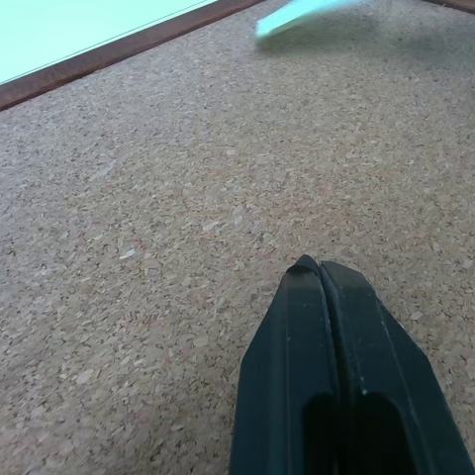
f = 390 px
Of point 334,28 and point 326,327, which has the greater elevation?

Point 326,327

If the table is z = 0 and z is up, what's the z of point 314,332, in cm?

2.5 centimeters

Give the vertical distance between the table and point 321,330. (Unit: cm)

2.4 centimeters

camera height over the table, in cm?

9.0 centimeters

